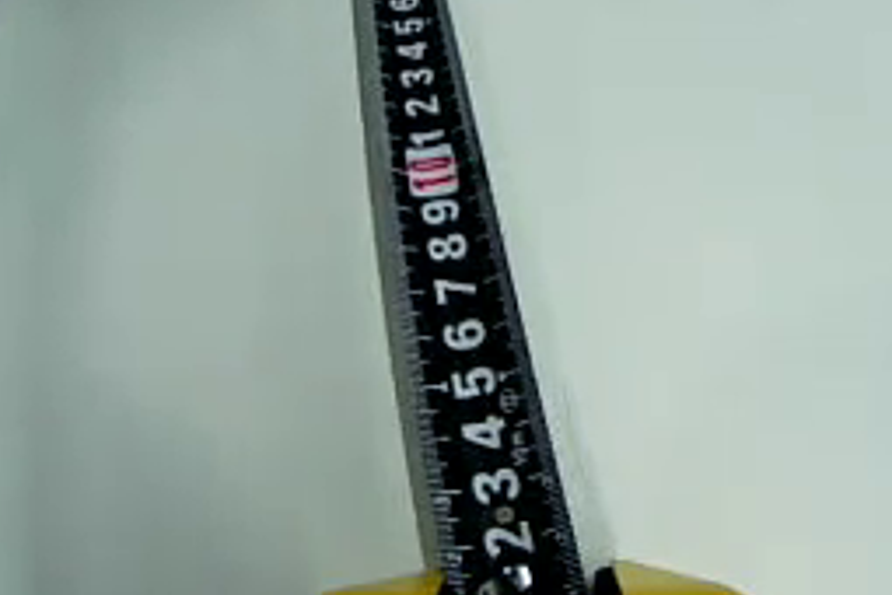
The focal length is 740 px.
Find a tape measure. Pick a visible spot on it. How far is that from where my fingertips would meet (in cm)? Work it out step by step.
Where the fingertips would meet: pixel (528, 565), depth ≈ 12.5 cm
Tape measure: pixel (480, 449), depth ≈ 13.1 cm
Ahead = object depth − fingertip depth = 13.1 − 12.5 = 0.6 cm
Right of the fingertips ≈ -0.9 cm
Down from the fingertips ≈ -2.1 cm
Distance = √(ahead² + right² + down²) = √(0.6² + (-0.9)² + (-2.1)²) = 2.4 cm
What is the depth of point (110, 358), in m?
0.155
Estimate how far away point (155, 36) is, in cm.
21.5
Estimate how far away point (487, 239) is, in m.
0.155
